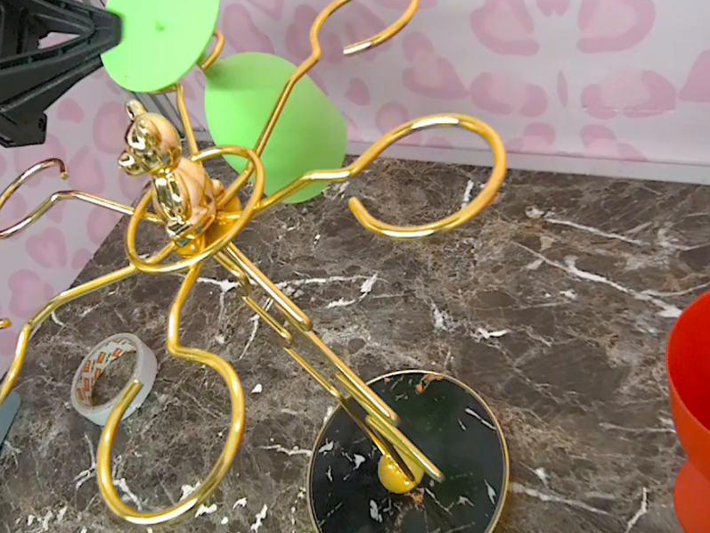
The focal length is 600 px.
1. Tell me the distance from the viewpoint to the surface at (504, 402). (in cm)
46.5
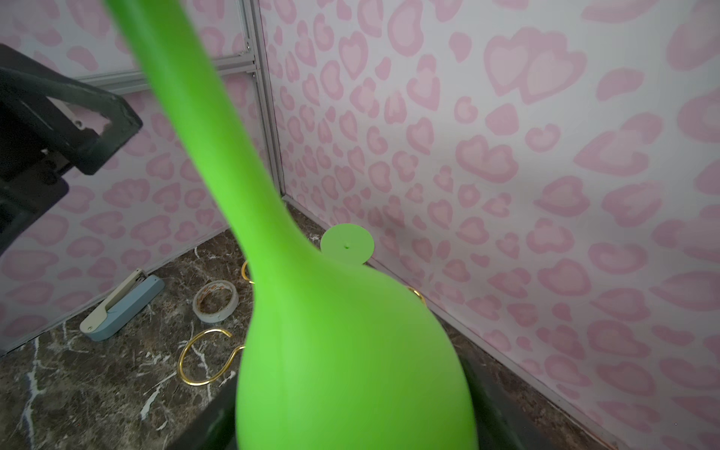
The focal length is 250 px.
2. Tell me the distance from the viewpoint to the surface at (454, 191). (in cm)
48.6
